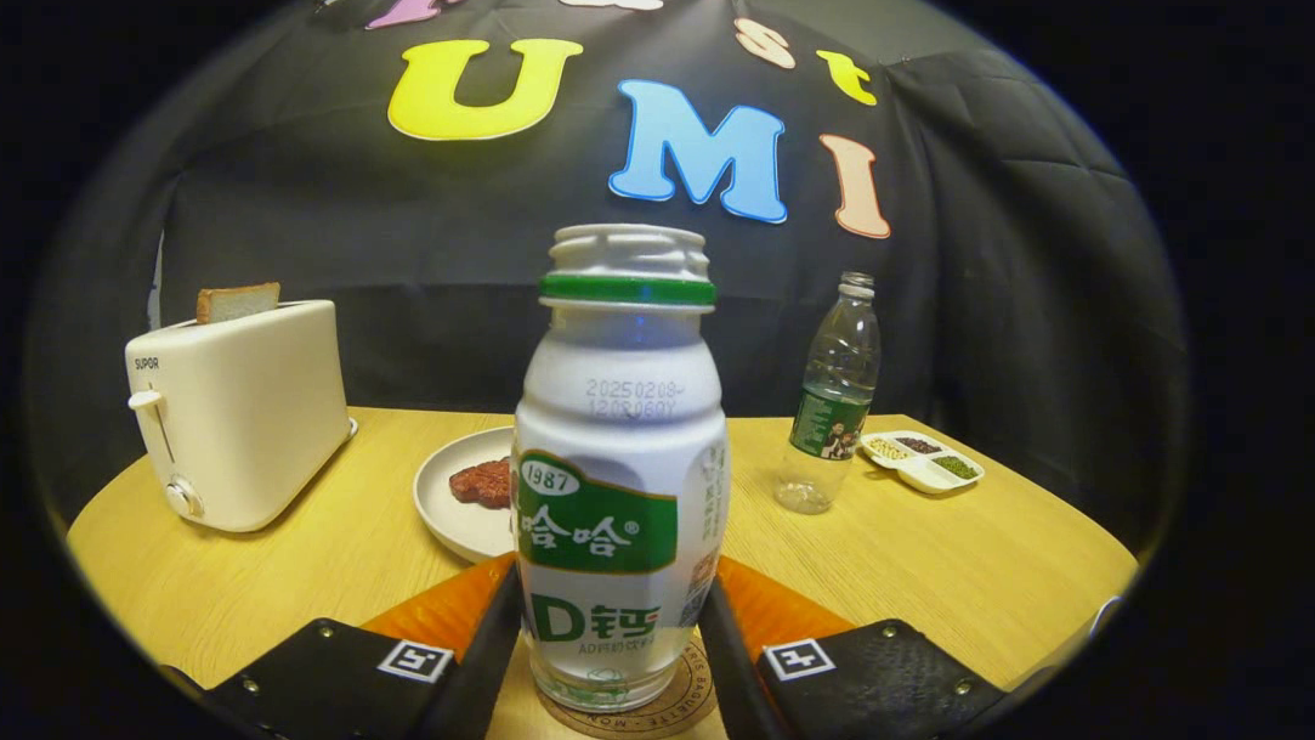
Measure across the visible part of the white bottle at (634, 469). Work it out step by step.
Physical size ≈ 4.9 cm
Opposite edges: (514, 469), (730, 469)
Size in the image = 730 - 514 = 216 px
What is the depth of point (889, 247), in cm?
69.3
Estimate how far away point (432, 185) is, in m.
0.441
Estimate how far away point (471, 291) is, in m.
0.508
